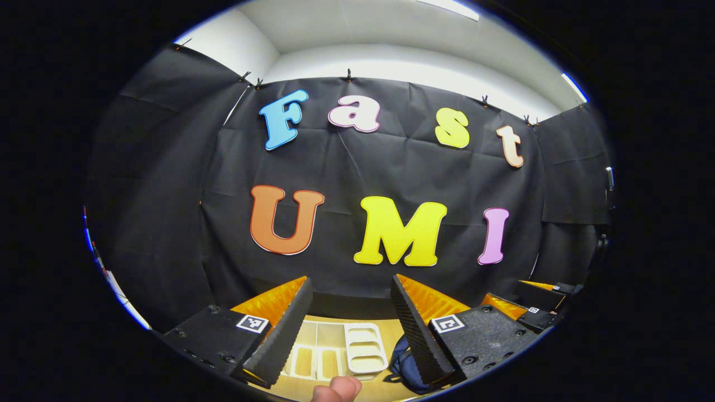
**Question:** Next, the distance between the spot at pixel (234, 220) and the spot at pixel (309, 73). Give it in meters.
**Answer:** 0.985 m

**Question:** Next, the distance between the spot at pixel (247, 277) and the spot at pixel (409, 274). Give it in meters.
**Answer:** 0.709 m

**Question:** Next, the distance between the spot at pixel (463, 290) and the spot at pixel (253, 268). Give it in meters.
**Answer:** 0.987 m

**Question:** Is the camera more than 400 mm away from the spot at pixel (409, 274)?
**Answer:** Yes

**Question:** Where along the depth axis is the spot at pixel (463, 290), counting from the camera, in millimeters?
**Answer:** 663 mm

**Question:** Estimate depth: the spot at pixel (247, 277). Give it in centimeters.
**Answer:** 61.9 cm

